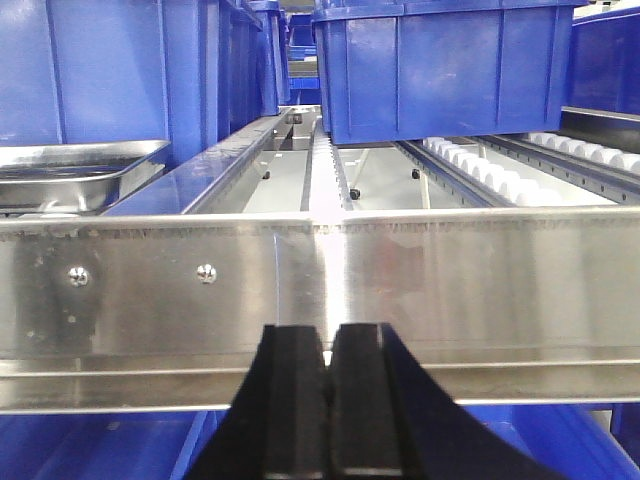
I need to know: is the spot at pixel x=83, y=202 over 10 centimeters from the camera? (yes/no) yes
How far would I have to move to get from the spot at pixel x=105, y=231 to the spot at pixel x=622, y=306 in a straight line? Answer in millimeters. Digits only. 234
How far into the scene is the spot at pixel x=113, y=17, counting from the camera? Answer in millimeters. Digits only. 439
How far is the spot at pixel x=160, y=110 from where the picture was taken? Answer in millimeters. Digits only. 469
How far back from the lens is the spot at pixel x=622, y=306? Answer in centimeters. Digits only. 22.8
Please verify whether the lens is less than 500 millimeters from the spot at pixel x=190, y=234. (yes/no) yes
